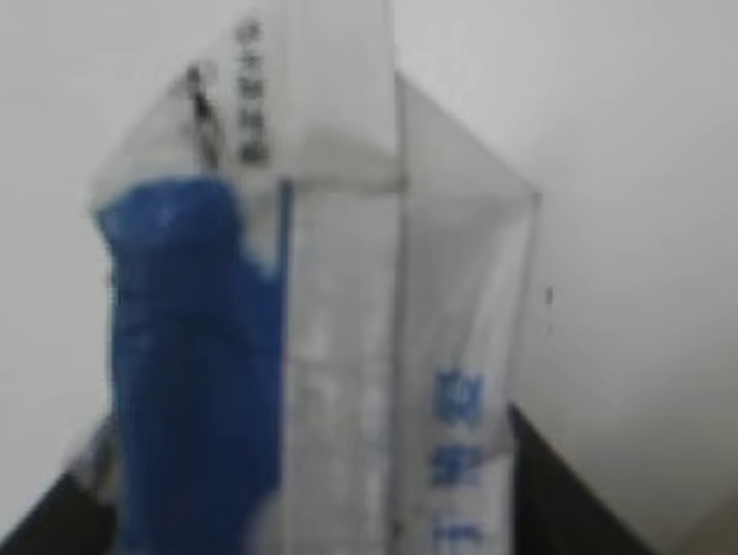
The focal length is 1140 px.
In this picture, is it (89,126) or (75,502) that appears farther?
(89,126)

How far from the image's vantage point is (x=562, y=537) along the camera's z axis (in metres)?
0.091

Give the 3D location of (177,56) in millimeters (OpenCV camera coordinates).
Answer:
(-37, -43, 218)

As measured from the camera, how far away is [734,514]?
7.94 inches

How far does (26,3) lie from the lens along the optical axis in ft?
0.730

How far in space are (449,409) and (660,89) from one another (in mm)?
129

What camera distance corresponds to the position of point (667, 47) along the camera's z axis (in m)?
0.203

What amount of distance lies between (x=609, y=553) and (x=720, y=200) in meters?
0.126

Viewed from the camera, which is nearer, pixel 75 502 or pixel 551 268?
pixel 75 502

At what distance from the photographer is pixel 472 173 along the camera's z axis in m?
0.201

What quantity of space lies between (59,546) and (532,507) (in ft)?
0.127

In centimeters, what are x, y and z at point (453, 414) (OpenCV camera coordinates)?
(0.7, 1.1, 9.0)

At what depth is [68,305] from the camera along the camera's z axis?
226mm

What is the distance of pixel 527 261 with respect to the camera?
20.3 cm

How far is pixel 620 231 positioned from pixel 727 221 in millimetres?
18

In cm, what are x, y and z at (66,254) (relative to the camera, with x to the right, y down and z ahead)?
(-6.1, -0.5, 22.5)

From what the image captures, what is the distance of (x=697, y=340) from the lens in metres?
0.205

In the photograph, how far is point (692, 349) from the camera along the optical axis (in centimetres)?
20.6

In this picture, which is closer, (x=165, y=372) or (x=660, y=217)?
(x=165, y=372)
